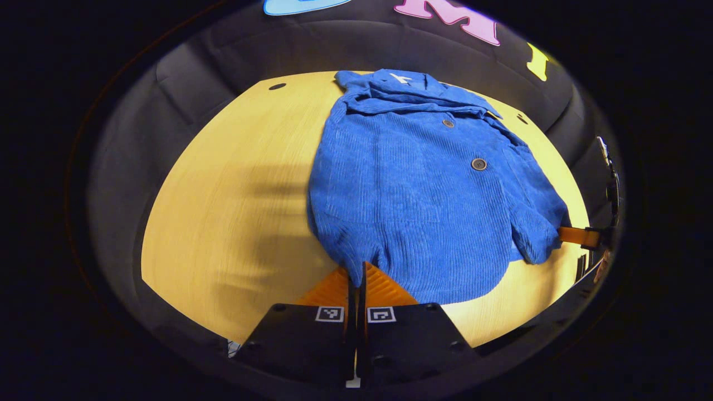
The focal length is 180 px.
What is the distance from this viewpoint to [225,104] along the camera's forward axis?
1.630 ft

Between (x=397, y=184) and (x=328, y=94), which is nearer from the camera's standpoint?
(x=397, y=184)

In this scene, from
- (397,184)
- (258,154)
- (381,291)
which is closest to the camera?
(381,291)

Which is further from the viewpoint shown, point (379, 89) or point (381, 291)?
point (379, 89)

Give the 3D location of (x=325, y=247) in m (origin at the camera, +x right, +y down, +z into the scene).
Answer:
(-0.027, 0.043, 0.154)

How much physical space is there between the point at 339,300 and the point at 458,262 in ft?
0.407

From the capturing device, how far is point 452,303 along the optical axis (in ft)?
0.425

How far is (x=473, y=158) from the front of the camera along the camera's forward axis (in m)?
0.203

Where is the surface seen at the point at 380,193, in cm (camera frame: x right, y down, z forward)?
(2.6, -1.4, 18.4)

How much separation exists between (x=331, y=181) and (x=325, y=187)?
1.1 cm

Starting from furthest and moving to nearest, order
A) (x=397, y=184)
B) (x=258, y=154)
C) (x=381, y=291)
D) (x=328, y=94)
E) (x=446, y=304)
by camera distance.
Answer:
(x=328, y=94) → (x=258, y=154) → (x=397, y=184) → (x=446, y=304) → (x=381, y=291)

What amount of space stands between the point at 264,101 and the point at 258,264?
0.425 m

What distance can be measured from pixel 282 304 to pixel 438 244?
0.145 metres

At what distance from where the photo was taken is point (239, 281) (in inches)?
5.69

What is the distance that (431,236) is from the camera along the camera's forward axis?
15.9 cm

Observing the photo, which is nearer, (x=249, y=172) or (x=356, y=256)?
(x=356, y=256)

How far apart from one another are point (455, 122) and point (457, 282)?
0.301 metres

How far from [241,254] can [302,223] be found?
83mm

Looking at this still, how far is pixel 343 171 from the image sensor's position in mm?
199

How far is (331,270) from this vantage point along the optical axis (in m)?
0.152

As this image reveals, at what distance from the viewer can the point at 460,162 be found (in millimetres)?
207

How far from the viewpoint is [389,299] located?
8.8 cm

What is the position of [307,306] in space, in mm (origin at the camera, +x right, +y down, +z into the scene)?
(-24, 59, 75)
